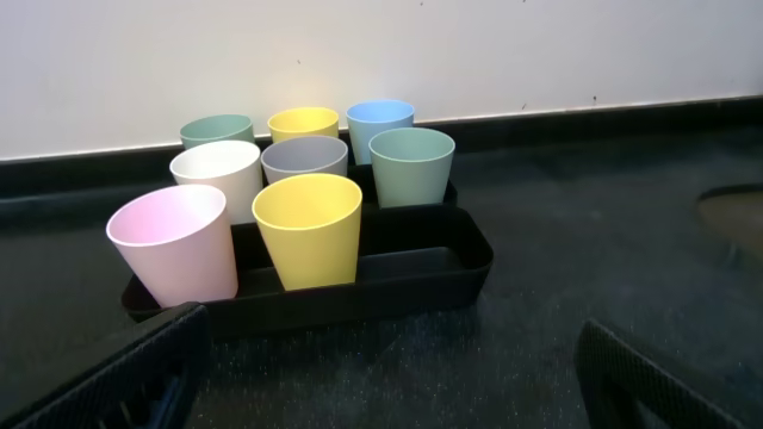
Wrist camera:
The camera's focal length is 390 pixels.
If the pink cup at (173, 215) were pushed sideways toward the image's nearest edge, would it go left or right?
left
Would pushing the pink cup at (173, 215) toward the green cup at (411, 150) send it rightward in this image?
yes
